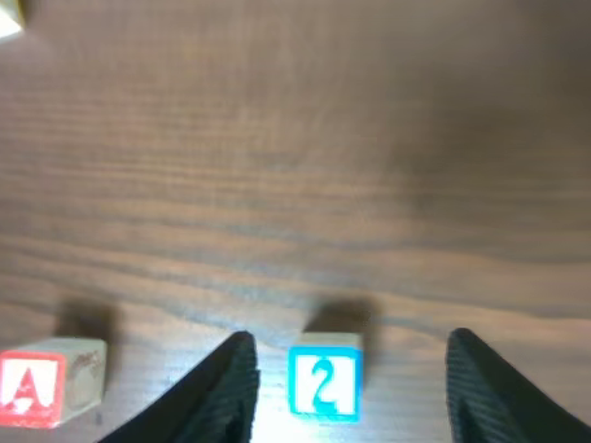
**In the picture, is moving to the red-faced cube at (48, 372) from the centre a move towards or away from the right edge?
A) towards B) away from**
B

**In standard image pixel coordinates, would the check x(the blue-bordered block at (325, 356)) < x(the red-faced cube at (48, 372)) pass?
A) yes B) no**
B

